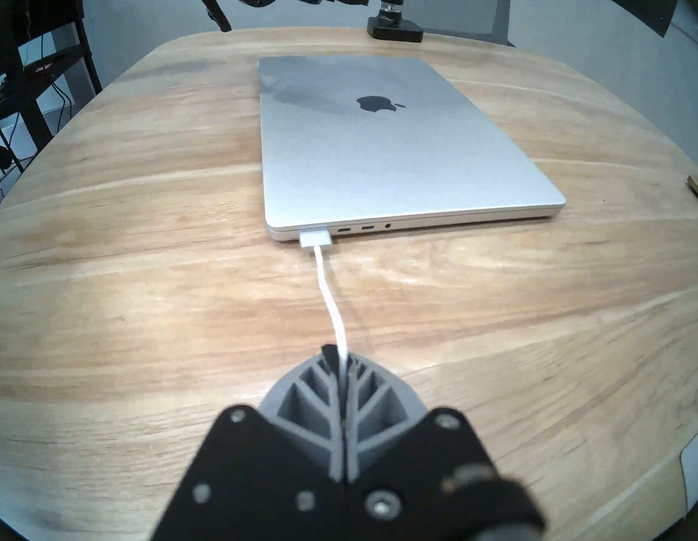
What's the distance from my viewpoint to the surface at (71, 345)? Reply in plain English.
The surface at (71, 345) is at a depth of 13.0 centimeters.
What is the distance between the camera and the surface at (186, 55)? Reply in plain English.
Measured from the camera, the surface at (186, 55) is 39.8 centimeters away.
Which of the two, the surface at (546, 91) or the surface at (170, 176), is further from the camera? Reply in plain English.
Comparing how far the surface at (546, 91) and the surface at (170, 176) are from the camera, the farther is the surface at (546, 91).
depth of the surface at (468, 317)
Reply in plain English.
The surface at (468, 317) sits 16.1 centimeters from the camera.
Range to the surface at (322, 178)? Reply in plain English.
The photo places the surface at (322, 178) at a depth of 19.9 centimeters.
What is the depth value of the surface at (430, 167)? Reply in plain English.
In this image, the depth of the surface at (430, 167) is roughly 21.6 centimeters.
